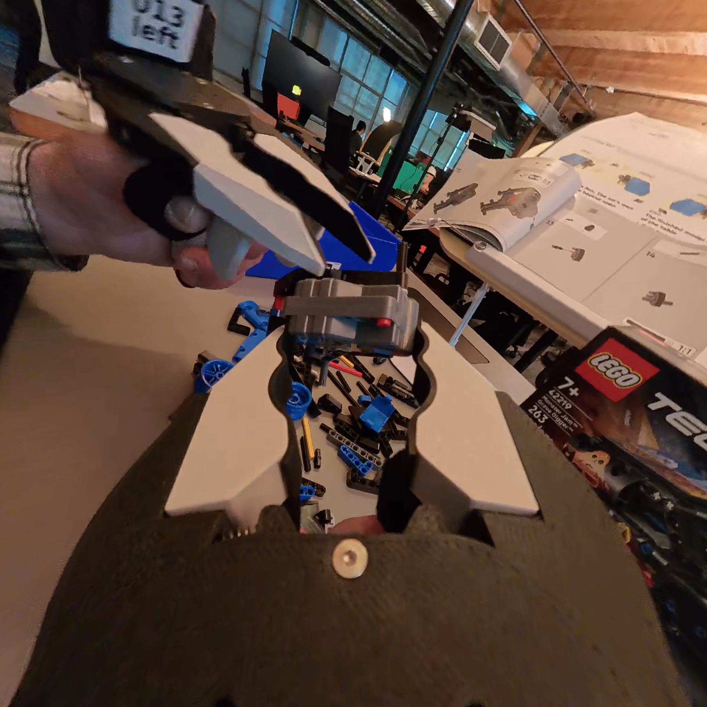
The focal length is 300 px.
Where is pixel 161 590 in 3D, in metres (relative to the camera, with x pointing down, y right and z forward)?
(0.036, -0.029, 0.045)

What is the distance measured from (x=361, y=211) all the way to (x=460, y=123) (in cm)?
200.6

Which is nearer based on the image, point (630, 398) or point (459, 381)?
point (459, 381)

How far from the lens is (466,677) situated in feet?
0.125

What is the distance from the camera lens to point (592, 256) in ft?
1.013

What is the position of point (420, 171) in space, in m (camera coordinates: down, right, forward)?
(-1.750, 0.642, 2.850)

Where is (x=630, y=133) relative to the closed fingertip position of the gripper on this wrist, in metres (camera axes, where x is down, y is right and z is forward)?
(-0.279, 0.370, 0.244)

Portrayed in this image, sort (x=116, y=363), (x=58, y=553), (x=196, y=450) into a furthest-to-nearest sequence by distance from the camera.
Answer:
(x=116, y=363) > (x=58, y=553) > (x=196, y=450)

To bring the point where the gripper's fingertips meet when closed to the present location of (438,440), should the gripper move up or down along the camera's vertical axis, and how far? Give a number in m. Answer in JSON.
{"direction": "down", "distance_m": 0.037}

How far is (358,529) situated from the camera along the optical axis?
21.4cm

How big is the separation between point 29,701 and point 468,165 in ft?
1.759

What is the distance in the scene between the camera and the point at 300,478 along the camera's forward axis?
82mm

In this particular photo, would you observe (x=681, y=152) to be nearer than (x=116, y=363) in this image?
No

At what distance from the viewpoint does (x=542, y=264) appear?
0.315 meters

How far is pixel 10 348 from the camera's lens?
0.699ft

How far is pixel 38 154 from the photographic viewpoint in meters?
0.165

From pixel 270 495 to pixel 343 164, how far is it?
110.68 inches

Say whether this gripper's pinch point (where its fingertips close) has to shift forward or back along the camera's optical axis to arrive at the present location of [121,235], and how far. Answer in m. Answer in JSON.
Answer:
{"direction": "forward", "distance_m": 0.039}

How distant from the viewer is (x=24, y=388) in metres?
0.197

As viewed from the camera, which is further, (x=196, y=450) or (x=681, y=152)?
(x=681, y=152)

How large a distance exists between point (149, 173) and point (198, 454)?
0.468ft

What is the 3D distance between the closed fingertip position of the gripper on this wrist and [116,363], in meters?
0.210

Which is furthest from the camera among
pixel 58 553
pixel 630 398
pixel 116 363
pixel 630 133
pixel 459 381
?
pixel 630 133

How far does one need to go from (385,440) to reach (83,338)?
27.4 cm

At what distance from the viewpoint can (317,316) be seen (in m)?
0.113

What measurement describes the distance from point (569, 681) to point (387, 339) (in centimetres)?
8.6

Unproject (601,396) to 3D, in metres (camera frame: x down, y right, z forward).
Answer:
(0.028, 0.160, 0.192)
